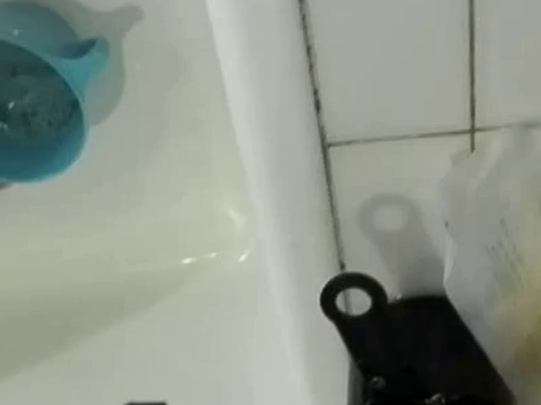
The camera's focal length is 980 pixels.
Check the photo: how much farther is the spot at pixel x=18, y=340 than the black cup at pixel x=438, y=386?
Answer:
0.261 meters.
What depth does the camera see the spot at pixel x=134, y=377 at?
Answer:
0.586 meters.
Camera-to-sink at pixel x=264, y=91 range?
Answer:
0.366 meters.
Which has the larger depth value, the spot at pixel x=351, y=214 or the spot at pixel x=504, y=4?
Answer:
The spot at pixel x=351, y=214.
